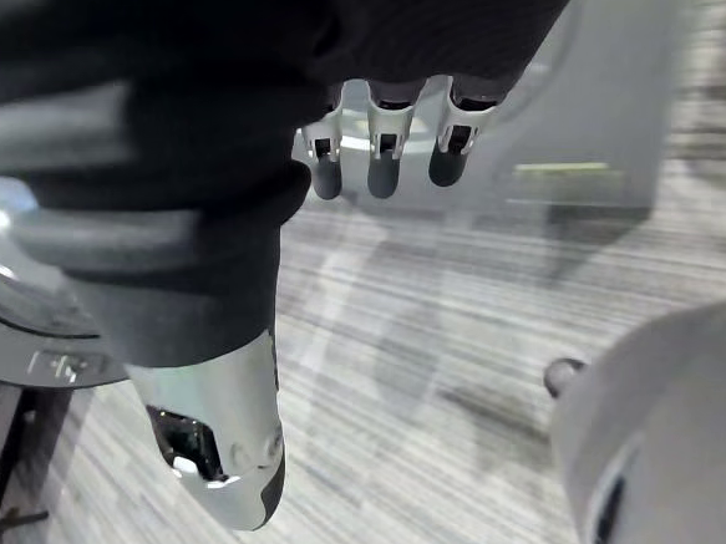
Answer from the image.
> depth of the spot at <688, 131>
Around 474 millimeters.
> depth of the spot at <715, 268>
Around 436 millimeters.
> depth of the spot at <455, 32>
Around 67 millimeters.
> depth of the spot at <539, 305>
Around 525 millimeters.
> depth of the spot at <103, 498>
Around 1024 millimeters.
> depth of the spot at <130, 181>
Around 47 millimeters.
